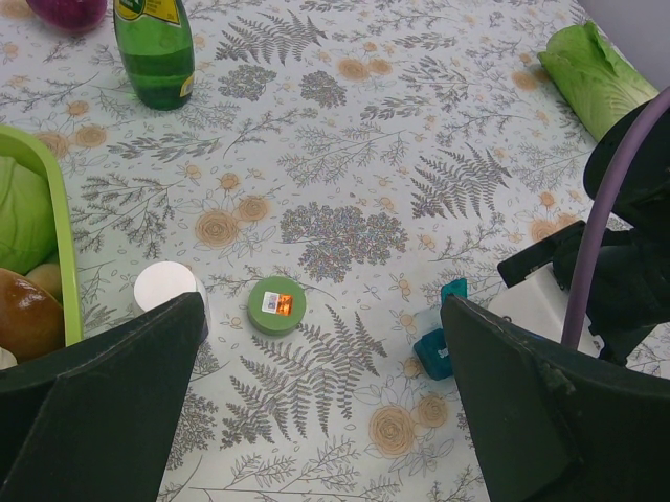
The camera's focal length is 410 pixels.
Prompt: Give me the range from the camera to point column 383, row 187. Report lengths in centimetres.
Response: ~44.9 centimetres.

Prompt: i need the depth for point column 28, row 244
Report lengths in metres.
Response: ~0.290 metres.

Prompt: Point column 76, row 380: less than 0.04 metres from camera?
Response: No.

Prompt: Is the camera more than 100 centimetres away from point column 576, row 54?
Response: No.

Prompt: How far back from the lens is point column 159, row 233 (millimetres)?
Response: ~372 millimetres.

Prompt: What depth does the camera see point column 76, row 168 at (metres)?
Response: ~0.384 metres.

